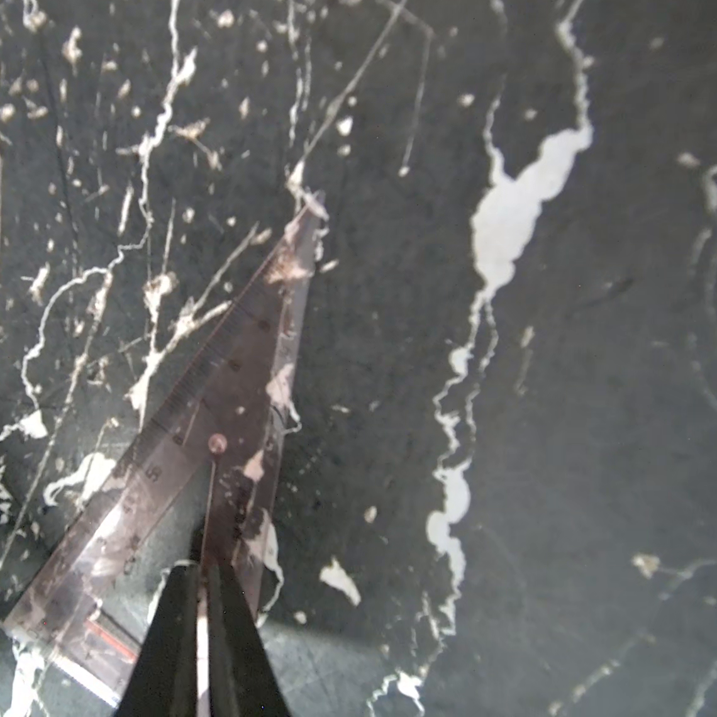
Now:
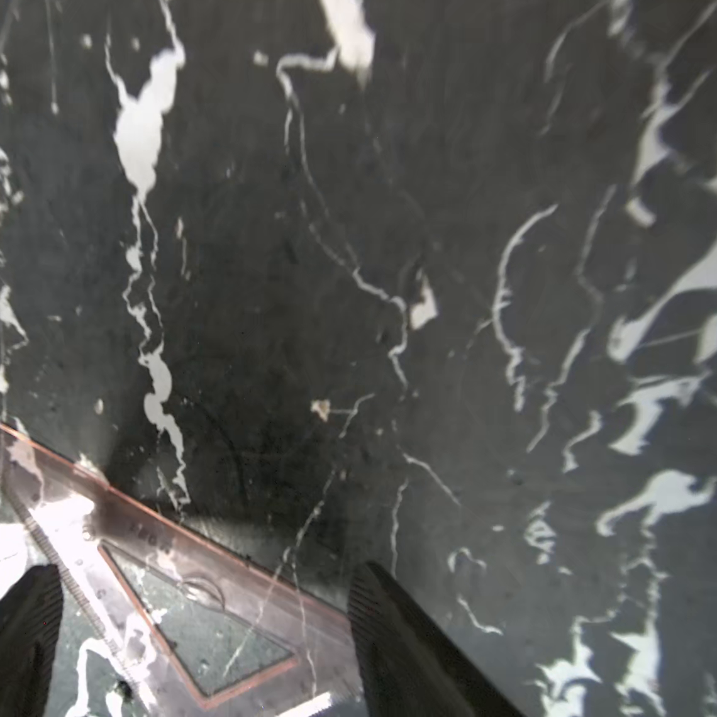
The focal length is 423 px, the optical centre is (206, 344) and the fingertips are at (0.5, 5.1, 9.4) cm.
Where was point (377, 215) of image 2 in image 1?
out of view
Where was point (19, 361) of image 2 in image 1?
[283, 448]
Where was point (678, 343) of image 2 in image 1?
out of view
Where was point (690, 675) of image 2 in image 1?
out of view
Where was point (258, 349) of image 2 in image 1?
[588, 487]
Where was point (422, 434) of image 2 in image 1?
out of view
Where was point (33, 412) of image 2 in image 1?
[286, 507]
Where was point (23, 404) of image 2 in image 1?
[277, 496]
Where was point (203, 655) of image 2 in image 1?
out of view
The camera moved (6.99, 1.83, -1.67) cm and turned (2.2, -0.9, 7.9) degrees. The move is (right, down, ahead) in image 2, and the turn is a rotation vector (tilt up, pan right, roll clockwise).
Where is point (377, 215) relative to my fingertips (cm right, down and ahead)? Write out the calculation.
In image 1: out of view, so can't triangulate
Depth ≈ 9.2 cm
Right of the camera ≈ 3.7 cm
Down from the camera ≈ -2.6 cm
Offset = (right, down, depth) − fingertips = (3.7, -2.6, 9.2) − (0.5, 5.1, 9.4) = (3.2, -7.7, -0.2) cm
Would closing now pinch that exact spot? no
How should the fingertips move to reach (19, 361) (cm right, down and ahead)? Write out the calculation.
In image 1: (283, 448)
Lens distortion: small
With the camera's turn undone = (283, 448) rotated by (-2.2, 0.9, -7.9) degrees = (306, 453)
Parallax in x = 306 − 19 = 287 px
Pixels from centre = 306 − 206 = 100 px
Depth = (focal length × move right − pixels from centre × move ahead) ÷ parallax = (423 × 6.99 − 100 × (-1.67)) ÷ 287 = (2956.77 − (-167)) ÷ 287 = 3123.77 ÷ 287 = 10.9 cm
Right of the camera = (x − centre x) × depth ÷ focal length = (19 − 206) × 10.9 ÷ 423 = -4.8 cm
Down from the camera = (y − centre y) × depth ÷ focal length = (361 − 344) × 10.9 ÷ 423 = 0.4 cm
Offset = (right, down, depth) − fingertips = (-4.8, 0.4, 10.9) − (0.5, 5.1, 9.4) = (-5.3, -4.7, 1.5) cm
Would closing now pinch that exact spot? no
